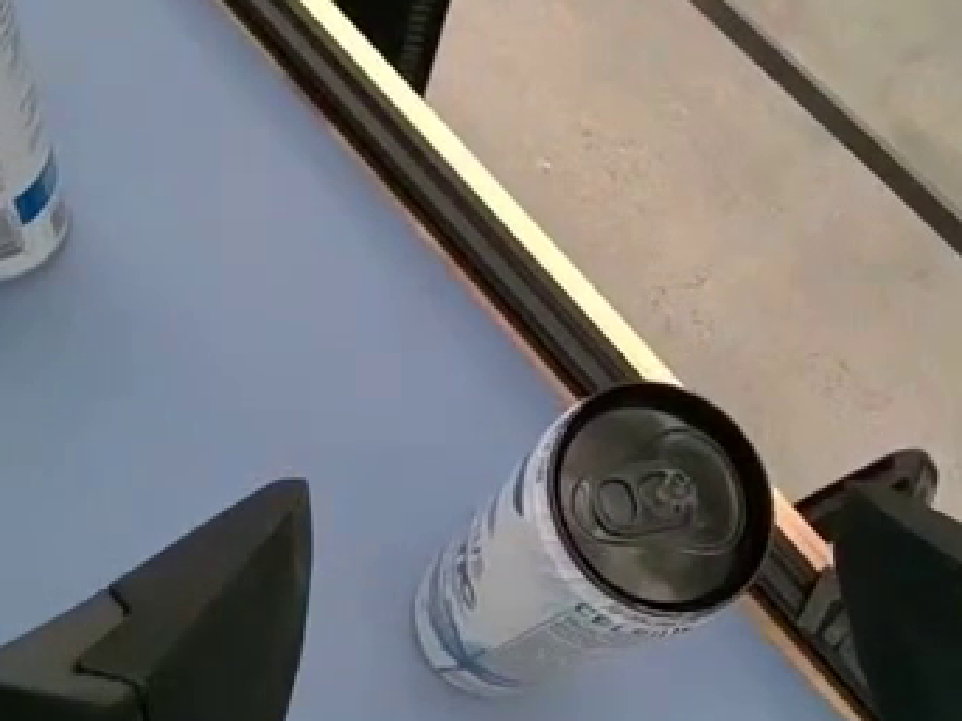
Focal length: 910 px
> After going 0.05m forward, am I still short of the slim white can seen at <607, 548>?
yes
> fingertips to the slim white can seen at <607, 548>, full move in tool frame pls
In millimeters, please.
11mm to the right / 49mm down / 73mm forward
